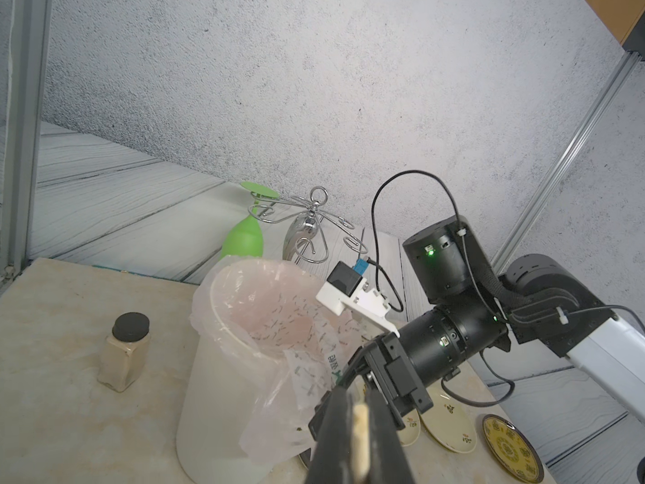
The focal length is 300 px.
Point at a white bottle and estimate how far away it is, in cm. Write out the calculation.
Location: (125, 349)
Edges: (114, 389), (134, 312)
Apparent size = sqrt((134 - 114)^2 + (389 - 312)^2) = 80 px
Real size ≈ 11.1 cm
Depth = focal length * real size / apparent size = 300 * 11.1 / 80 = 41.6 cm
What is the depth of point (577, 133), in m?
0.883
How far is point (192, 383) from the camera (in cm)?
37.6
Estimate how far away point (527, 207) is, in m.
0.963
